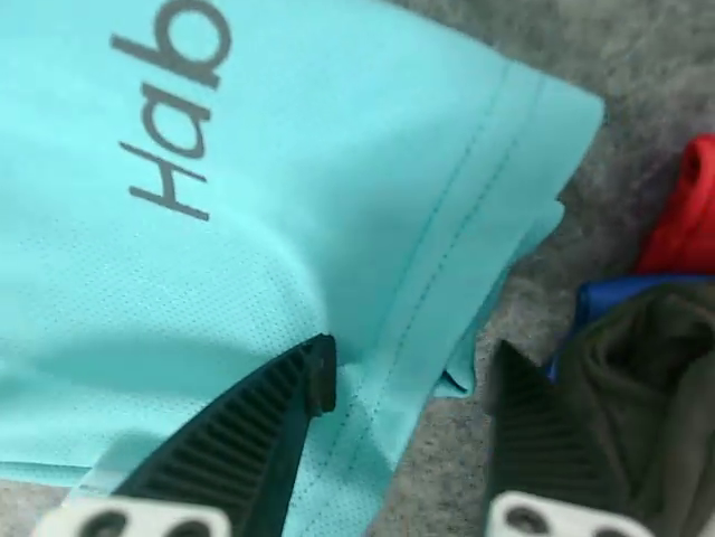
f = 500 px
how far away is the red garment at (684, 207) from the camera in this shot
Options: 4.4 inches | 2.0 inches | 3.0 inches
4.4 inches

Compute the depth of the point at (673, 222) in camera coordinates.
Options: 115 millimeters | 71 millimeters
115 millimeters

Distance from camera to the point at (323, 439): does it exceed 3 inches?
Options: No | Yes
Yes

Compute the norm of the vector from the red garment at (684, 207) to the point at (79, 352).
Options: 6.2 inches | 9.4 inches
6.2 inches

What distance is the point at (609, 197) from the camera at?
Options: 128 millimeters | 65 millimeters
128 millimeters

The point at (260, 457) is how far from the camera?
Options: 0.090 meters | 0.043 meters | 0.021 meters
0.090 meters

